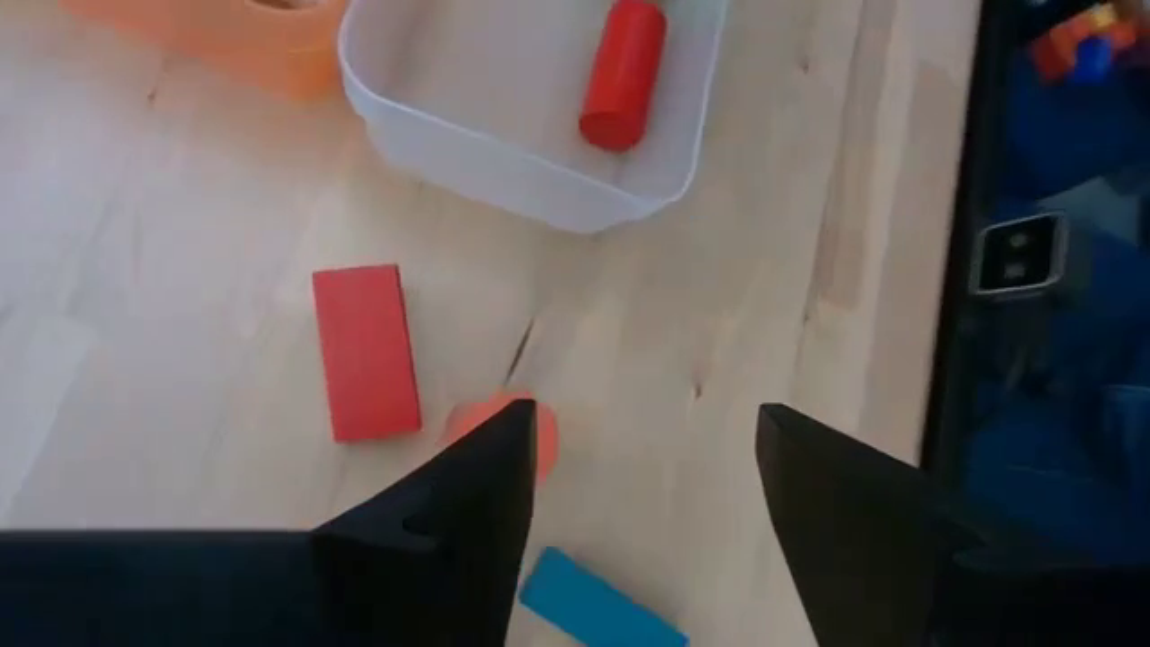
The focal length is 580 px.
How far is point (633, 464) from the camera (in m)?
0.259
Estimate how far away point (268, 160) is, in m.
0.226
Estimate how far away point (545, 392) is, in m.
0.250
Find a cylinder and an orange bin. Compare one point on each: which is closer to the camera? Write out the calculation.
Cylinder: at (624, 72), depth ≈ 25.5 cm
Orange bin: at (265, 38), depth ≈ 18.9 cm
Compare the depths: 18.9 < 25.5
Closer to the camera: orange bin
